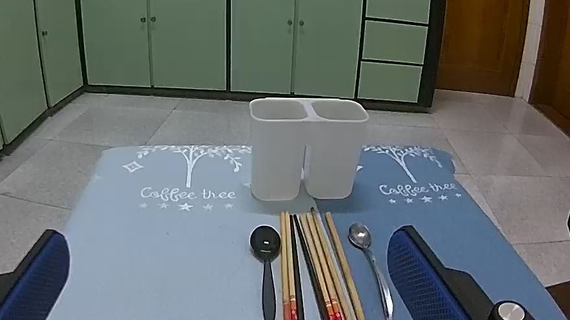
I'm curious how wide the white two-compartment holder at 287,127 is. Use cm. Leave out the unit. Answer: 14.3
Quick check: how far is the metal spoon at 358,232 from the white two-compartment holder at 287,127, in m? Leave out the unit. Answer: 0.155
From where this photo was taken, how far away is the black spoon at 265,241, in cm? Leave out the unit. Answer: 43.1
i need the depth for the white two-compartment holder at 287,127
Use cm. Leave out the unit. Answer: 47.4
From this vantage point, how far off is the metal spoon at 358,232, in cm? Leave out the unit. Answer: 44.4
